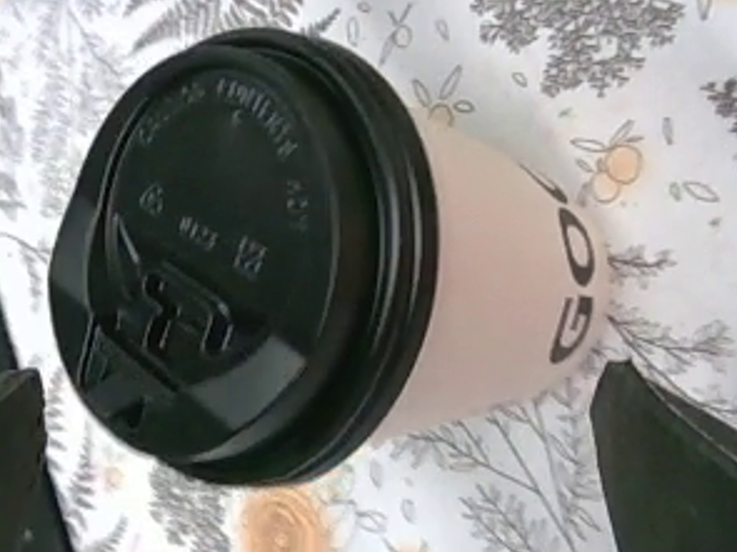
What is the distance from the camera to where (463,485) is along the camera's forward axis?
282 mm

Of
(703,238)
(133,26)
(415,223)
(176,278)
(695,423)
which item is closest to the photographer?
(695,423)

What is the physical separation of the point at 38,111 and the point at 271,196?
29.7 centimetres

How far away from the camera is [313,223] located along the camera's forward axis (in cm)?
16.5

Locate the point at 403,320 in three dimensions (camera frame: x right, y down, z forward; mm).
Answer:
(6, 7, 165)

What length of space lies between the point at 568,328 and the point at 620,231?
0.037 metres

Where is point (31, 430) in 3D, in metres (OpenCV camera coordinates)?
(-0.050, 0.023, 0.143)

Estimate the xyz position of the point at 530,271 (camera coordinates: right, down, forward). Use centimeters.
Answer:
(3.4, -0.1, 20.7)

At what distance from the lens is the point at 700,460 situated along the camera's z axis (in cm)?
11.0

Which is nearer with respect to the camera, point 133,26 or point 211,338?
point 211,338

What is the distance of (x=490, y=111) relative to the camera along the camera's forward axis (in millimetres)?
284

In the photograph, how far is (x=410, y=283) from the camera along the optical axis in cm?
16.4

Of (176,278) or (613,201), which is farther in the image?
(613,201)

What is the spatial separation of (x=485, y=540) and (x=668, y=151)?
117mm

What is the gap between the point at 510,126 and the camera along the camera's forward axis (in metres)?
0.279

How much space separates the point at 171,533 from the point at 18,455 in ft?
0.771

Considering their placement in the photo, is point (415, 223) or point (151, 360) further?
point (151, 360)

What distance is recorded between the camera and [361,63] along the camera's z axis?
0.176 m

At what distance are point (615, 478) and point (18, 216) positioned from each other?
35.6 cm

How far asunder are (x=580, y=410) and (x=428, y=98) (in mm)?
104

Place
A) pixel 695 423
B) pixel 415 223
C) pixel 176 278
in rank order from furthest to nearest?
pixel 176 278 > pixel 415 223 > pixel 695 423

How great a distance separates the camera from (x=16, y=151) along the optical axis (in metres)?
0.442

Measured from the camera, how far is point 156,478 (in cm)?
36.5
